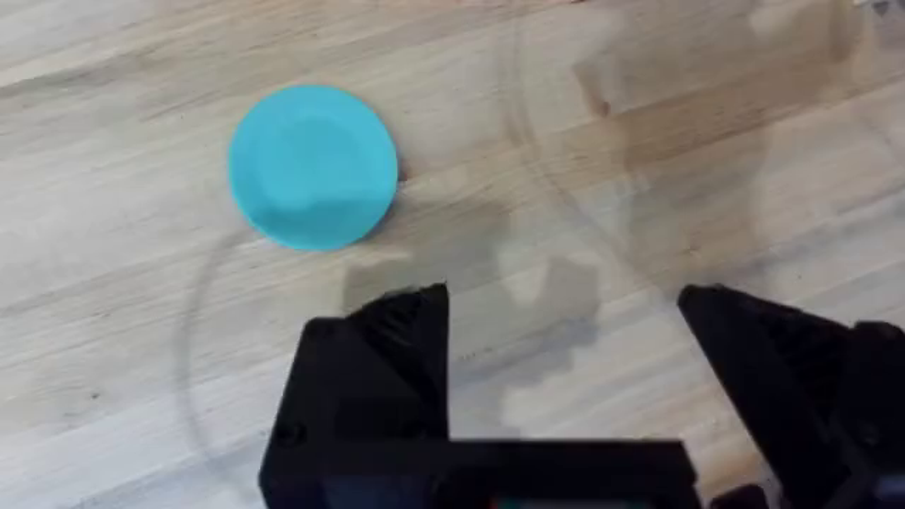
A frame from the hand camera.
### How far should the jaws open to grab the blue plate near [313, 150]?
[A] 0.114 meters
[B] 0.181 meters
A

